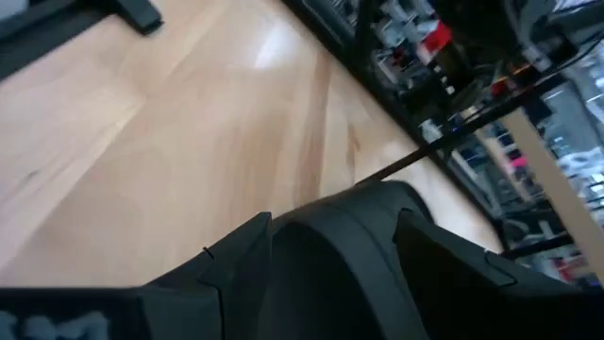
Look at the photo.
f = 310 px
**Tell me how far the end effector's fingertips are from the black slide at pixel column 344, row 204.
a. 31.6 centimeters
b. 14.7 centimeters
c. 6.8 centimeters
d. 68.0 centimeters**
c

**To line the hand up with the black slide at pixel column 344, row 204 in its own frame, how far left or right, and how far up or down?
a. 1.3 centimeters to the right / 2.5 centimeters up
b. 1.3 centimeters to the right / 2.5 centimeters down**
b

